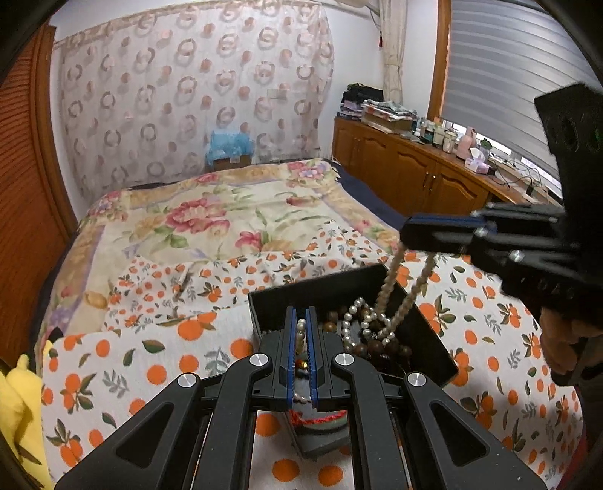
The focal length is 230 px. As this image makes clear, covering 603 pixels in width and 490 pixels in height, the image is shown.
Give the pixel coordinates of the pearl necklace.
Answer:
[371,320]

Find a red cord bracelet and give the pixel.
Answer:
[320,418]

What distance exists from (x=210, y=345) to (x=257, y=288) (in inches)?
15.69

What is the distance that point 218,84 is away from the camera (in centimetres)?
132.3

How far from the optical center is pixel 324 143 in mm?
2007

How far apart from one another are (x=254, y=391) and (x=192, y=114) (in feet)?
6.311

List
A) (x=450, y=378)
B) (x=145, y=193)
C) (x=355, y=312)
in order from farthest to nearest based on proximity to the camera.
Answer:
(x=145, y=193)
(x=355, y=312)
(x=450, y=378)

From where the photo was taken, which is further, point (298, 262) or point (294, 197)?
point (294, 197)

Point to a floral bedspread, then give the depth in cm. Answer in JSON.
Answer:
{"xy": [196, 219], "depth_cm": 84.2}

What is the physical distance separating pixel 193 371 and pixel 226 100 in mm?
1893

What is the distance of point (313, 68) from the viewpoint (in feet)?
4.774

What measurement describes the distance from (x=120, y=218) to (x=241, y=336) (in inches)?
39.27

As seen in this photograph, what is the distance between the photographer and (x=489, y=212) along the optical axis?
116 mm

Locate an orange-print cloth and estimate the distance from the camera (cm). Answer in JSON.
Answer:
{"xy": [150, 358], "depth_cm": 17.0}

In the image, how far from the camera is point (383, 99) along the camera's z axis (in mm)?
1595

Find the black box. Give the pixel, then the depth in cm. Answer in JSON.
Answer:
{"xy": [425, 331], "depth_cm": 16.5}

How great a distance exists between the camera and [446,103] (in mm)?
1263

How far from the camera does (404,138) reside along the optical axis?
1.340 m

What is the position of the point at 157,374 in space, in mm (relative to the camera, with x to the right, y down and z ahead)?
(-131, 107, 161)

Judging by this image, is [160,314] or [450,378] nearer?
[450,378]

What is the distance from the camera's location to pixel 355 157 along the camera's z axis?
183.2 centimetres

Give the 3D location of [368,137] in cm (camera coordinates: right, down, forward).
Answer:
(53.2, -93.9, 161.1)
